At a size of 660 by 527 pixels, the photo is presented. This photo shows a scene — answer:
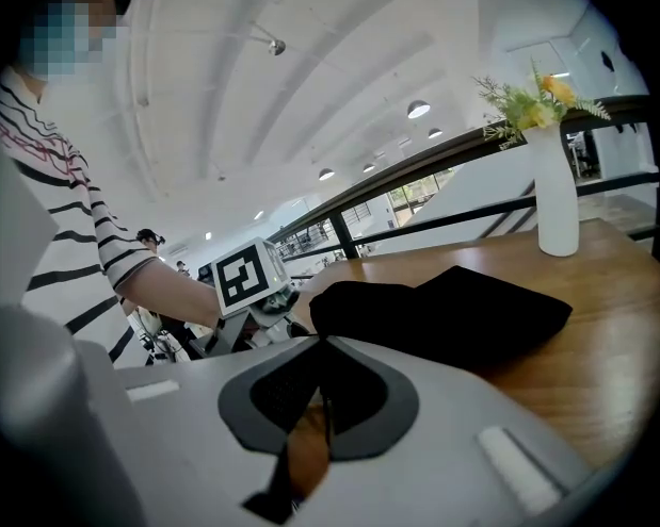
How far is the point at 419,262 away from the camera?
43.1 cm

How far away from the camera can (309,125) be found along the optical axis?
3.151 meters

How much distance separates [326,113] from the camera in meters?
2.922

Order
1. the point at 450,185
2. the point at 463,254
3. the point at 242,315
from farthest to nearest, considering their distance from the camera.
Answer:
the point at 450,185 → the point at 463,254 → the point at 242,315

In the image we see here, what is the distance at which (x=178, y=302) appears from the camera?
147 millimetres

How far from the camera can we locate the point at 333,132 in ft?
11.828

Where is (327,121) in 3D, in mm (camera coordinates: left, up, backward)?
(29, 3491, -3195)

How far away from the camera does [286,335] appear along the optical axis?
168 millimetres

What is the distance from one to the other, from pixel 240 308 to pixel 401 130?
580.6cm

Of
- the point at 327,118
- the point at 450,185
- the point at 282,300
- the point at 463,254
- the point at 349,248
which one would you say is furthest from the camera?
the point at 327,118

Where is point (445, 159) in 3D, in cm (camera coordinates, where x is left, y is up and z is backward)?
(-34.6, 30.8, -37.1)

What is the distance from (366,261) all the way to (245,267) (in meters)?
0.547

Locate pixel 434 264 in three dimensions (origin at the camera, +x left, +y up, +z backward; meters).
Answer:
(-0.271, -0.004, -0.379)

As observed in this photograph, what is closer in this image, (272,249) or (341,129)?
(272,249)

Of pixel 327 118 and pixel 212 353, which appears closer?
pixel 212 353

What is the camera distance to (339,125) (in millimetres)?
3372

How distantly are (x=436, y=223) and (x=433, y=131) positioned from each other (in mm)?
5287

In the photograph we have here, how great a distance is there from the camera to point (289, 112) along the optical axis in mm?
2609

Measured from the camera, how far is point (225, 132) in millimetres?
2263

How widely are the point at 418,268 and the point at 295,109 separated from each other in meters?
4.070

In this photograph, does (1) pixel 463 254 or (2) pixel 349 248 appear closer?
(1) pixel 463 254

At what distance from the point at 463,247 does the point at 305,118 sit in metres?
4.262

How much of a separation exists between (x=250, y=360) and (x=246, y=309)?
7.8cm
